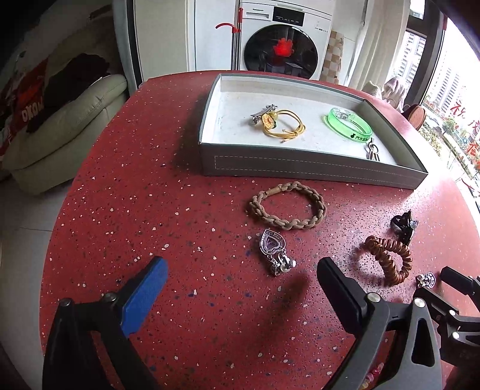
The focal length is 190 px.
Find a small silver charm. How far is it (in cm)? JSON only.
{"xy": [272, 243], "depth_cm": 12.8}
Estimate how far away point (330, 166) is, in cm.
15.3
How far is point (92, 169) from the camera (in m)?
0.171
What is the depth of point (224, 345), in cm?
9.1
